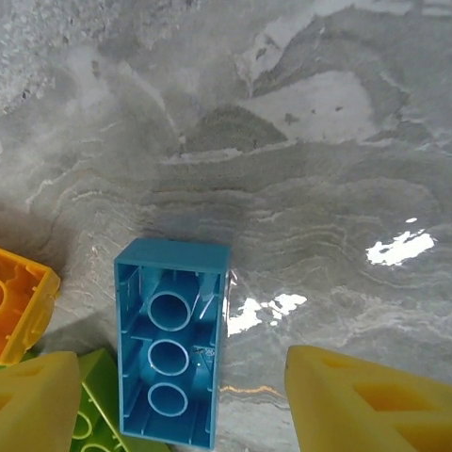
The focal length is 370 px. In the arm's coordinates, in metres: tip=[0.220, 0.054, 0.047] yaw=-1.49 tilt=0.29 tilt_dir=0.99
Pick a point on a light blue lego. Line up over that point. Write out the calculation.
Light blue lego: pixel (171, 284)
Going straight down, the gripper lands at: (198, 322)
Offset right in the picture: about -0.007 m
Offset up in the picture: about 0.014 m
Picture right, in the arm's axes = (cos(yaw), sin(yaw)) = (cos(-1.49), sin(-1.49)) = (0.081, -0.997)
Picture up, in the arm's axes = (-sin(yaw), cos(yaw)) = (0.997, 0.081)
Move = offset right * picture right + offset up * picture up = -0.007 * (0.081, -0.997) + 0.014 * (0.997, 0.081) = (0.013, 0.008) m
Target = tip + move = (0.220, 0.054) + (0.013, 0.008) = (0.233, 0.062) m
Length of the move = sqrt(0.013^2 + 0.008^2) = 0.015 m
Lined up already (within 0.02 m)? 0.015 < 0.02, so yes
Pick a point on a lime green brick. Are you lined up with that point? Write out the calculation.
Lime green brick: pixel (96, 428)
Going straight down, the gripper lands at: (198, 322)
Offset right in the picture: about -0.038 m
Offset up in the picture: about -0.047 m
Picture right, in the arm's axes = (cos(yaw), sin(yaw)) = (cos(-1.49), sin(-1.49)) = (0.081, -0.997)
Picture up, in the arm's axes = (-sin(yaw), cos(yaw)) = (0.997, 0.081)
Move = offset right * picture right + offset up * picture up = -0.038 * (0.081, -0.997) + (-0.047) * (0.997, 0.081) = (-0.050, 0.034) m
Target = tip + move = (0.220, 0.054) + (-0.050, 0.034) = (0.170, 0.088) m
Length of the move = sqrt((-0.050)^2 + 0.034^2) = 0.060 m
Lined up (within 0.02 m)? 0.060 >= 0.02, so no
